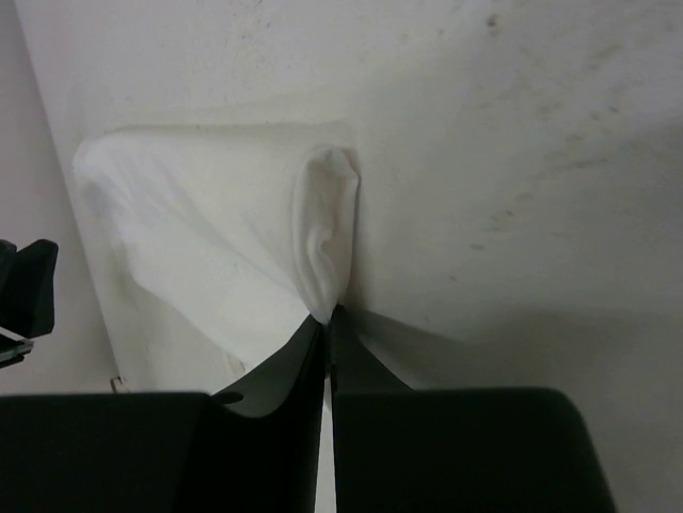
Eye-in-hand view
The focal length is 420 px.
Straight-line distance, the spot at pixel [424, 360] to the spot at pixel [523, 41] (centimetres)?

roughly 8.6 centimetres

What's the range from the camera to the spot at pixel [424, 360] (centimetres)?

Maybe 12.5 centimetres.

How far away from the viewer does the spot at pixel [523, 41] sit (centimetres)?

I'd estimate 8.2 centimetres.

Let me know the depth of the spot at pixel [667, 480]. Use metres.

Roughly 0.081 metres from the viewpoint.

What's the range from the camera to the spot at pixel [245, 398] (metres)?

Its depth is about 0.072 metres.

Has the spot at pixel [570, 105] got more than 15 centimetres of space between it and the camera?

nope

